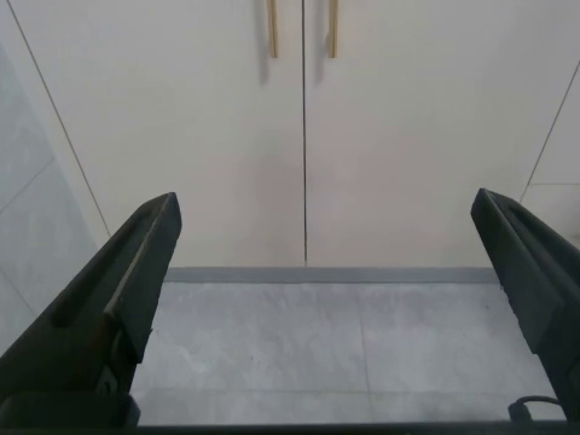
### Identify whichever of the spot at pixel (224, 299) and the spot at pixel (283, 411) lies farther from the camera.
the spot at pixel (224, 299)

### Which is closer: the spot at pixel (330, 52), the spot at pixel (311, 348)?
the spot at pixel (330, 52)

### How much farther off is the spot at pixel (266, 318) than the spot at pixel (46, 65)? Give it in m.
0.298 m

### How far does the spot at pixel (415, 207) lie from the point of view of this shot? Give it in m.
0.766 m

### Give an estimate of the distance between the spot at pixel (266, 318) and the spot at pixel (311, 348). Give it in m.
0.122 m

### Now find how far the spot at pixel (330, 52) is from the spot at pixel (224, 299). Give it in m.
0.594 m

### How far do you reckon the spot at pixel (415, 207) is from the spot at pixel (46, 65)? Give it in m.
0.661 m

